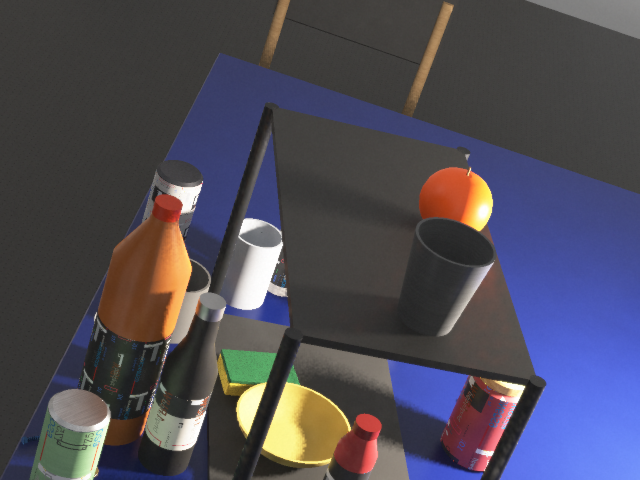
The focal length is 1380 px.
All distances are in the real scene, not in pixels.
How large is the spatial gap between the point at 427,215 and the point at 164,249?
29.1 cm

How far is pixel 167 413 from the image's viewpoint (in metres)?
1.535

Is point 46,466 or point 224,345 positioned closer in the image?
point 46,466

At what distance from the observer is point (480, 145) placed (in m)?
2.550

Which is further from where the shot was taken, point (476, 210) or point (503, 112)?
point (503, 112)

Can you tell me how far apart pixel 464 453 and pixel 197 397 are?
1.291 feet

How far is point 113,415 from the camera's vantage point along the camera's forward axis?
1571mm

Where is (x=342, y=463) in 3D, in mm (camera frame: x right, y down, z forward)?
(25, 249, 1543)

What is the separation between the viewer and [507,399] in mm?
1687

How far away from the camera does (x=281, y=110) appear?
5.543 ft

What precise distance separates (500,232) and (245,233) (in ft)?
1.838

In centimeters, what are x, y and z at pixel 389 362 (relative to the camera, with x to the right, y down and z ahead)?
(9.5, 16.8, 189.5)

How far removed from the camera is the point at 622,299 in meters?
2.231

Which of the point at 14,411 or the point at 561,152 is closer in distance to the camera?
the point at 14,411

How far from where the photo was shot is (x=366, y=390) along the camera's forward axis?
1.812 meters

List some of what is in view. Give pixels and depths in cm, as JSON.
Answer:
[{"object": "bowl", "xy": [296, 426], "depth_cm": 170.2}, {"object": "bottle", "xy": [355, 451], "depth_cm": 153.4}]

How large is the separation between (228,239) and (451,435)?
37.9 cm

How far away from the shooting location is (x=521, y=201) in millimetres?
2412
